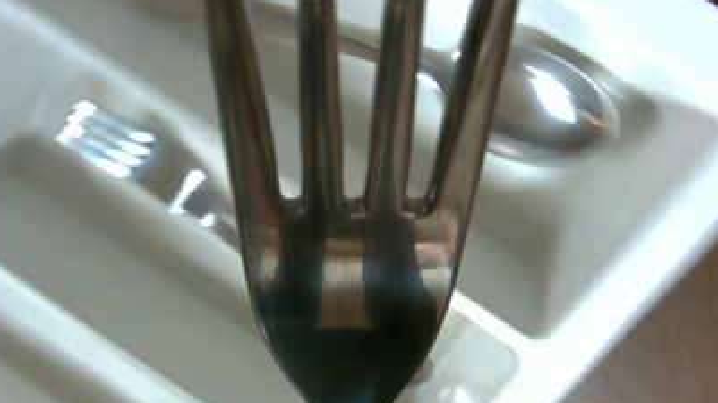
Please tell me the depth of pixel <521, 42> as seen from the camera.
Somewhere near 22.1cm.
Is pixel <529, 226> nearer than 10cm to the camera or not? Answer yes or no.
No
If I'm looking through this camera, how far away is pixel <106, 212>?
That's 26.8cm.
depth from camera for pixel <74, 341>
Its depth is about 29.6cm.
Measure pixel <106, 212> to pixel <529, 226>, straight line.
roughly 19.0cm
